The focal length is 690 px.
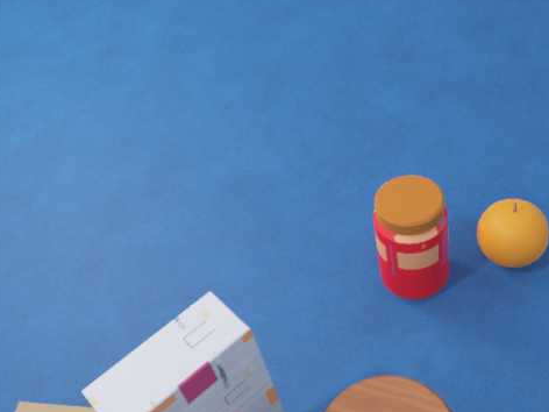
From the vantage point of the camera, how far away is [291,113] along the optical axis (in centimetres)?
80.4

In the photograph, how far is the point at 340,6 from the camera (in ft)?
3.085

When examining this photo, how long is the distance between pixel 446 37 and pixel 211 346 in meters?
0.602

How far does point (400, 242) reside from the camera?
1.768 feet

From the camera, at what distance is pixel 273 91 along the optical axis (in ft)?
2.753

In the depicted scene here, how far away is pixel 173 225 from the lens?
71.7 cm

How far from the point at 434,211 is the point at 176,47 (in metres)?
0.539

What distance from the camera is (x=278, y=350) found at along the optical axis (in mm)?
590

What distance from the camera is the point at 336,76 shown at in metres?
0.836

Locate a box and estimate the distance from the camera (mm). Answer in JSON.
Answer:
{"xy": [200, 406], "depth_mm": 386}

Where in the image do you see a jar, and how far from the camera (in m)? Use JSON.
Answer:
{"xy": [412, 236], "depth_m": 0.536}

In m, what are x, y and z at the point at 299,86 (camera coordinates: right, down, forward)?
(0.030, -0.144, 0.836)

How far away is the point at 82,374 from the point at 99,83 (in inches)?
17.39

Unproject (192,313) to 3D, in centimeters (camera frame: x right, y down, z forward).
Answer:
(-4.7, 6.1, 39.5)

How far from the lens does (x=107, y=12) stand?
1050mm
